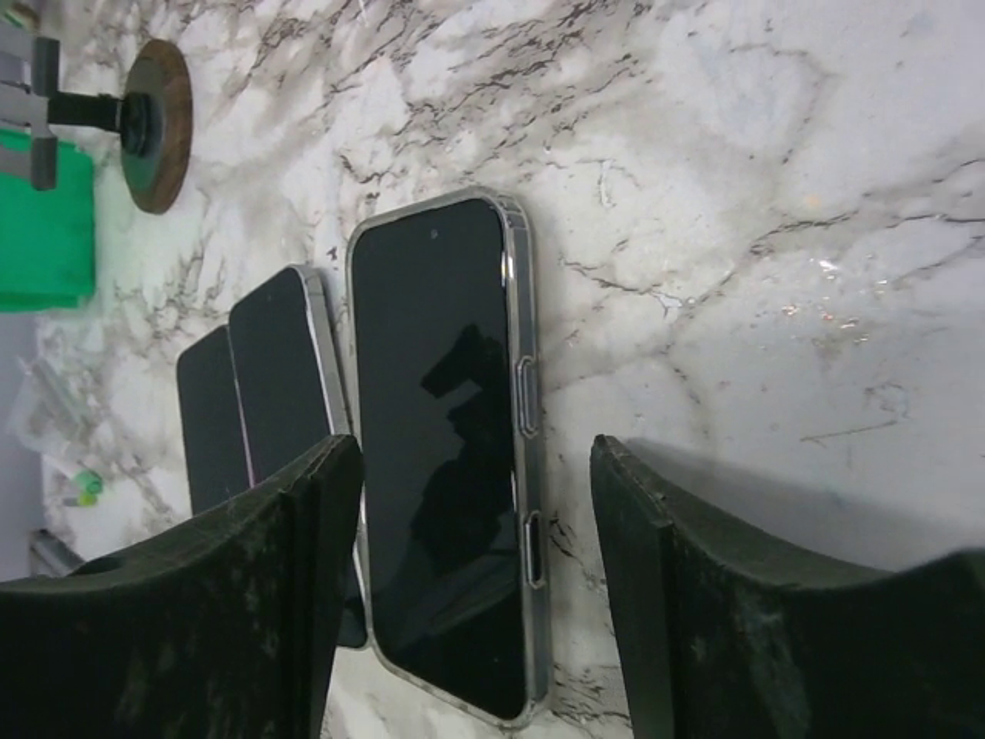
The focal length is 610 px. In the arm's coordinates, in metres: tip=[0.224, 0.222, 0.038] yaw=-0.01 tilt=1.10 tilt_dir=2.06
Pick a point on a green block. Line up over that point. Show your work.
Green block: at (46, 227)
Going straight down, the gripper lands at: (515, 448)
Gap right in the image ≈ -0.397 m
Gap up in the image ≈ 0.133 m
Image right, in the arm's axes = (cos(yaw), sin(yaw)) = (cos(-0.01), sin(-0.01)) = (1.000, -0.010)
Image up, in the arm's axes = (-sin(yaw), cos(yaw)) = (0.010, 1.000)
Move = gap right · image right + gap up · image up = -0.397 · (1.000, -0.010) + 0.133 · (0.010, 1.000) = (-0.396, 0.137) m
Target = tip + move = (0.224, 0.222) + (-0.396, 0.137) = (-0.172, 0.359) m
Length of the move = √((-0.396)² + 0.137²) = 0.419 m
Already lined up (within 0.02 m)? 0.419 ≥ 0.02, so no
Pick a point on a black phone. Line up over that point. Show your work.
Black phone: at (217, 465)
Going straight down, the gripper lands at: (515, 448)
Gap right in the image ≈ -0.191 m
Gap up in the image ≈ -0.019 m
Image right, in the arm's axes = (cos(yaw), sin(yaw)) = (cos(-0.01), sin(-0.01)) = (1.000, -0.010)
Image up, in the arm's axes = (-sin(yaw), cos(yaw)) = (0.010, 1.000)
Move = gap right · image right + gap up · image up = -0.191 · (1.000, -0.010) + (-0.019) · (0.010, 1.000) = (-0.191, -0.017) m
Target = tip + move = (0.224, 0.222) + (-0.191, -0.017) = (0.033, 0.205) m
Length of the move = √((-0.191)² + (-0.017)²) = 0.192 m
Already lined up (within 0.02 m)? 0.192 ≥ 0.02, so no
